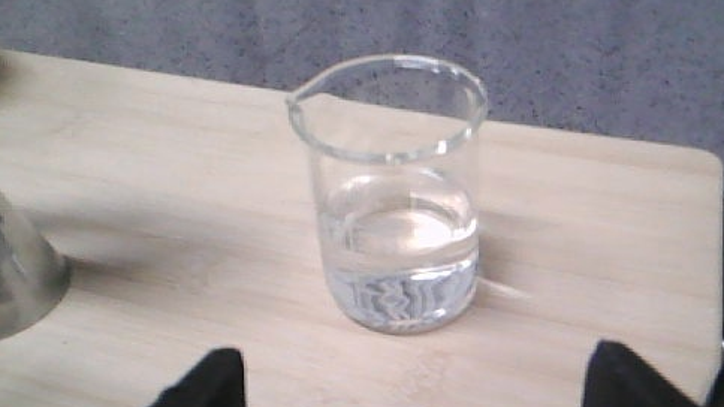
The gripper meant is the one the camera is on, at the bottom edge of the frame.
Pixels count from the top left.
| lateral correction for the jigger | Left |
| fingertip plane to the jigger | 0.083 m |
